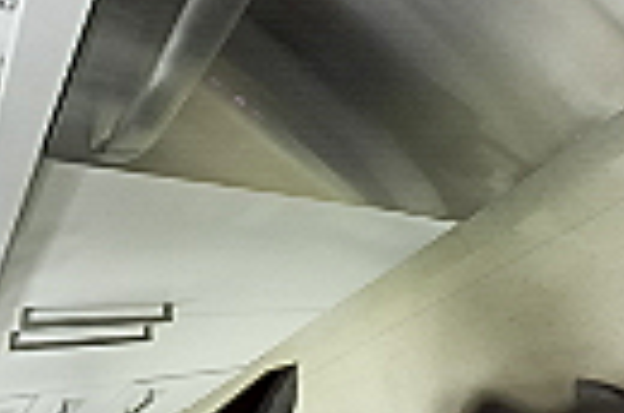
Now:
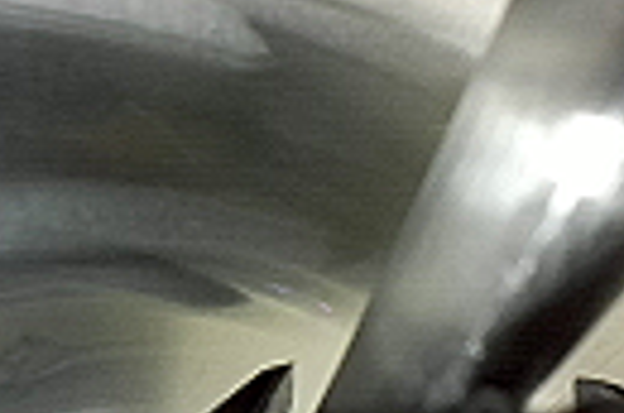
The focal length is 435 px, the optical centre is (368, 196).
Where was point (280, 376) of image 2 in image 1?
on the gripper
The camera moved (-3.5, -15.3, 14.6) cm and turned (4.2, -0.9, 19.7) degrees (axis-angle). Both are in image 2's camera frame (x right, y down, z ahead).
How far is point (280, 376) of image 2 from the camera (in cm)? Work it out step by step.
In image 1: it moves with the camera, so can't triangulate
Depth by eye ≈ 11.8 cm
